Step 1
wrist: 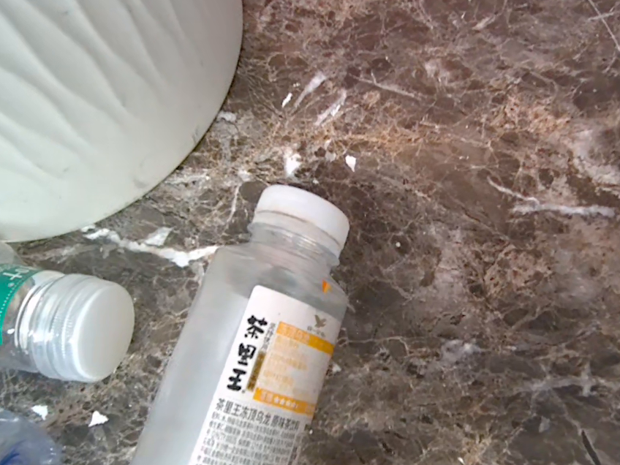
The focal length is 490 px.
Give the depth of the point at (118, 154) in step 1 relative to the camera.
23.3 centimetres.
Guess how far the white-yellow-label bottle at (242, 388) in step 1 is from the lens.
17.1 centimetres.
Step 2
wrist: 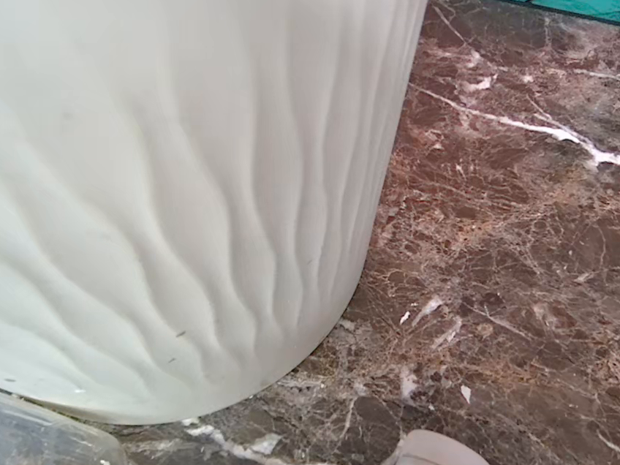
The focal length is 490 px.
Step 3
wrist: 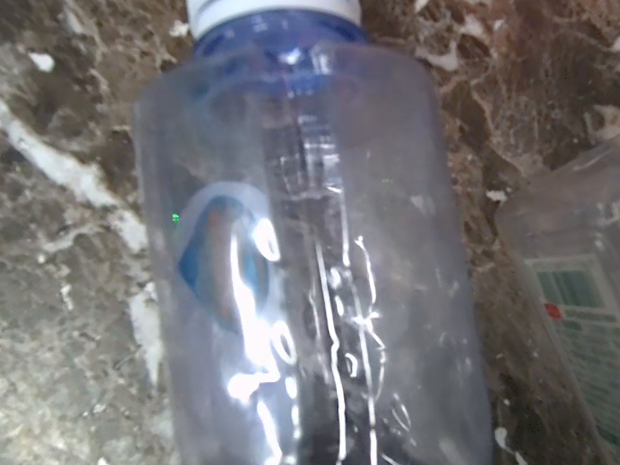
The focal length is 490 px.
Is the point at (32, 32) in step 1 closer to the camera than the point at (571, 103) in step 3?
No.
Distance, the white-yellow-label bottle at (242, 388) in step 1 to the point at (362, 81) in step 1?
16.4 centimetres.
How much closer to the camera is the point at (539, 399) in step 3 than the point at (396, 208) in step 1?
12.0 centimetres.
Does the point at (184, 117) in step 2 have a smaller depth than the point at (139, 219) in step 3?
Yes.
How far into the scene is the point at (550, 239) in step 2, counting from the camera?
28.7 centimetres.
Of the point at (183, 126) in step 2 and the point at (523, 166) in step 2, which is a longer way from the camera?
The point at (523, 166) in step 2.
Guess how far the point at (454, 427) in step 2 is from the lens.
23.4 centimetres.
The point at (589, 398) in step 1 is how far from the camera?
19.4 centimetres.
